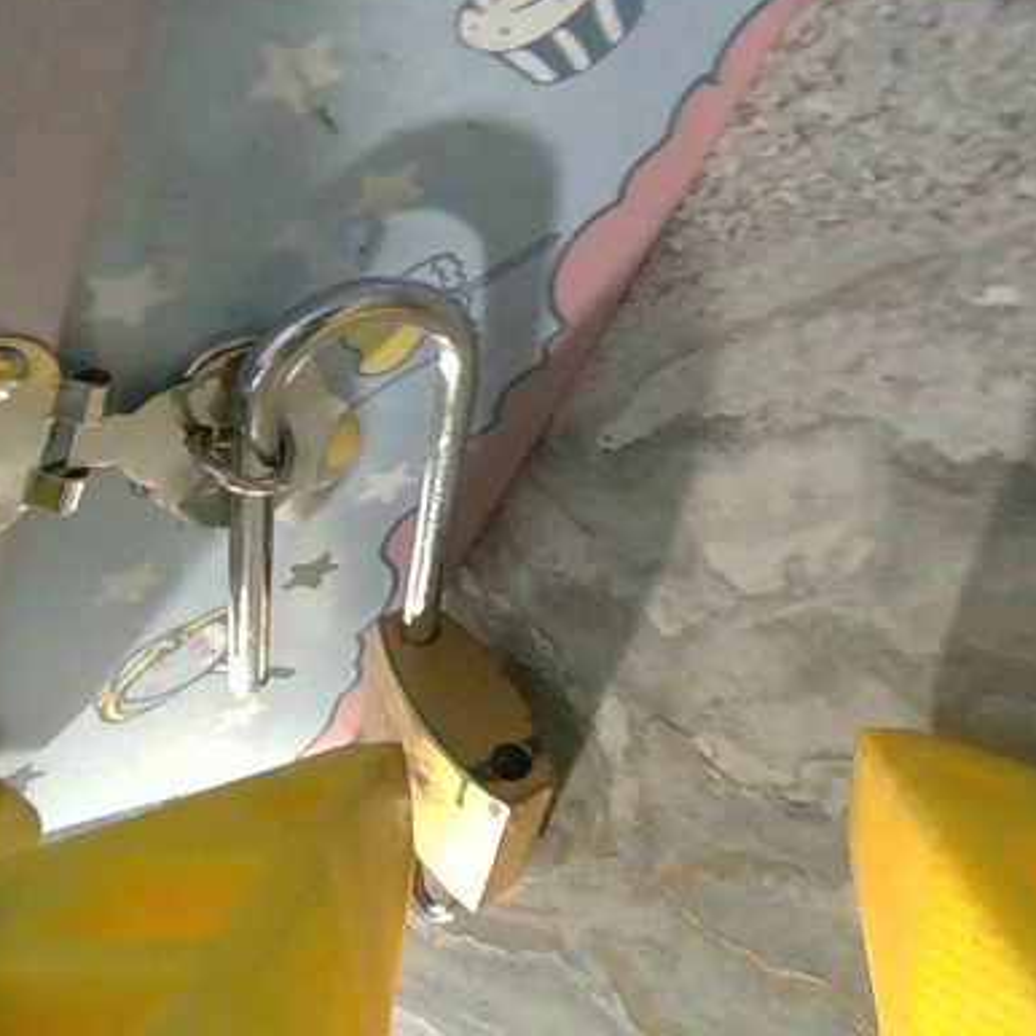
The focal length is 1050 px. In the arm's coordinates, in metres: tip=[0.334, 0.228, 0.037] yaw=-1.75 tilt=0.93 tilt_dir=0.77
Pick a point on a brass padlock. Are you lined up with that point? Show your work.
Brass padlock: at (484, 779)
Where the gripper would land if lowered straight down: (777, 740)
Offset right in the picture: about -0.031 m
Offset up in the picture: about -0.008 m
Picture right, in the arm's axes = (cos(yaw), sin(yaw)) = (cos(-1.75), sin(-1.75)) = (-0.178, -0.984)
Picture up, in the arm's axes = (-sin(yaw), cos(yaw)) = (0.984, -0.178)
Move = offset right * picture right + offset up * picture up = -0.031 * (-0.178, -0.984) + (-0.008) * (0.984, -0.178) = (-0.002, 0.032) m
Target = tip + move = (0.334, 0.228) + (-0.002, 0.032) = (0.332, 0.260) m
Distance to move = sqrt((-0.002)^2 + 0.032^2) = 0.032 m
Lined up (within 0.02 m)? 0.032 >= 0.02, so no
